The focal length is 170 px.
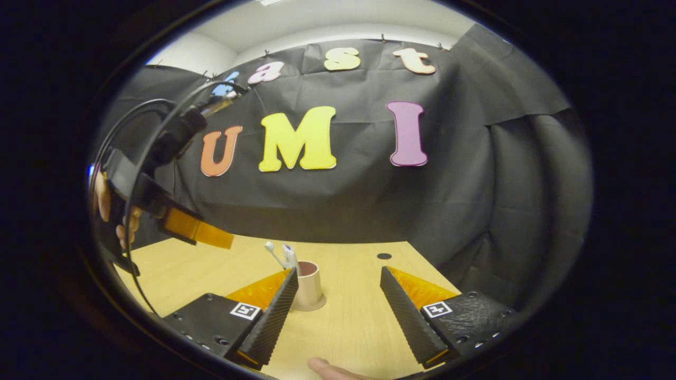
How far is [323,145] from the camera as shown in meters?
0.669

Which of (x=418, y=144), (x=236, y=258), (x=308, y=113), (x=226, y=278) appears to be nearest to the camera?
(x=226, y=278)

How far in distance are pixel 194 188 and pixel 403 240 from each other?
1.221m

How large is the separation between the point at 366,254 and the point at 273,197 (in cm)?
47.5

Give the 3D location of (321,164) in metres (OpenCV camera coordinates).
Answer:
(-0.074, -0.136, 0.675)

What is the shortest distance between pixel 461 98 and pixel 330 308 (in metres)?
1.024

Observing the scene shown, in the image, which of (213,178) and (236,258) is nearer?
(236,258)

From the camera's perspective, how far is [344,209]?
684 millimetres

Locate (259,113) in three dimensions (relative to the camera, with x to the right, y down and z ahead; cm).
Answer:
(-41.9, -48.1, 71.7)

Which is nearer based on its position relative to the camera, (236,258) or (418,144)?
(236,258)

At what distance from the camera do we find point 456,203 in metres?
0.586

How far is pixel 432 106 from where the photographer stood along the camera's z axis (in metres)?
0.557

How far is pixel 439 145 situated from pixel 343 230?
569 millimetres

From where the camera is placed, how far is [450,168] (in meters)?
0.580

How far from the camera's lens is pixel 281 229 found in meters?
0.725

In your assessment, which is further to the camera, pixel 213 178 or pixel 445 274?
pixel 213 178

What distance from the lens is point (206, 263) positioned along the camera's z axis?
1.405ft

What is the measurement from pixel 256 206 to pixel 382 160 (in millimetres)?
590

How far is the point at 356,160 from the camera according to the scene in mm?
646

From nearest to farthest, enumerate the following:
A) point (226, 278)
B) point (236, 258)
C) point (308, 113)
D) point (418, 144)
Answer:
point (226, 278) < point (236, 258) < point (418, 144) < point (308, 113)

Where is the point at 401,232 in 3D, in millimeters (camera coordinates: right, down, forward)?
(268, 186, 679)

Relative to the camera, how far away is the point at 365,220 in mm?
686

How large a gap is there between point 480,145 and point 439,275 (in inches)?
24.32
